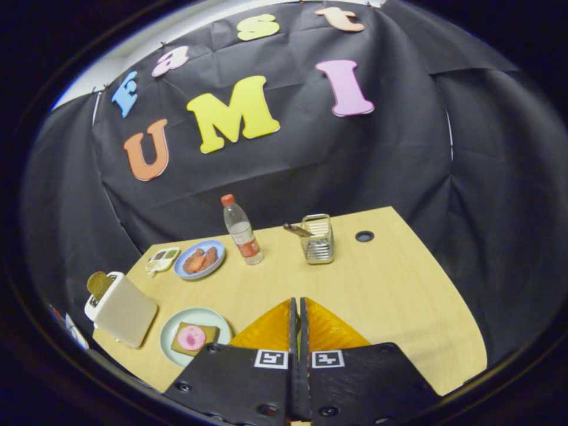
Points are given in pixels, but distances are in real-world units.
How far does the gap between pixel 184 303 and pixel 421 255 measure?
636mm

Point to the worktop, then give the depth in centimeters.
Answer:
(391, 284), 31.8 centimeters

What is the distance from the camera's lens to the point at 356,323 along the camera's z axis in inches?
10.32

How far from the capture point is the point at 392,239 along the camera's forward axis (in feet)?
1.476

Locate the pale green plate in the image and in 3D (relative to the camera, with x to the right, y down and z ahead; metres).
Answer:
(173,331), at (-0.282, 0.322, 0.306)

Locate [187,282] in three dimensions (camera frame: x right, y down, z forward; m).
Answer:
(-0.315, 0.249, 0.512)

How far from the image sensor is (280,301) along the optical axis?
0.373 metres

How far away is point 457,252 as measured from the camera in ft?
1.919

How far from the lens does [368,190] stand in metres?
0.731

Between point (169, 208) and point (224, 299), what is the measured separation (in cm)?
66.0

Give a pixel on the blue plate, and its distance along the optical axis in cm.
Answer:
(200,259), 57.6 cm

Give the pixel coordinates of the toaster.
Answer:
(119,307)

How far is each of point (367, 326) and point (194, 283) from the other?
496mm

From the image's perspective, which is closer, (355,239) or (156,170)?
(355,239)

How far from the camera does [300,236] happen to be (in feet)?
1.422

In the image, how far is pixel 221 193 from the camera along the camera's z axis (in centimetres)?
80.5

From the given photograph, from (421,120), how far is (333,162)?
0.443 meters

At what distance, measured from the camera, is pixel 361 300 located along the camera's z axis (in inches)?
12.18

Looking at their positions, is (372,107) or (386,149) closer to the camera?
(372,107)

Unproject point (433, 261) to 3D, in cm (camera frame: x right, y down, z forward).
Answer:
(33.7, 12.6, 31.8)

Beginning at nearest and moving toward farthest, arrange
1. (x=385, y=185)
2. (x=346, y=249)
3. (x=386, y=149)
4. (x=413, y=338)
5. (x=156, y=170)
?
(x=413, y=338), (x=346, y=249), (x=386, y=149), (x=385, y=185), (x=156, y=170)

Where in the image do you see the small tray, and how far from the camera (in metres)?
(163, 259), 0.653 metres
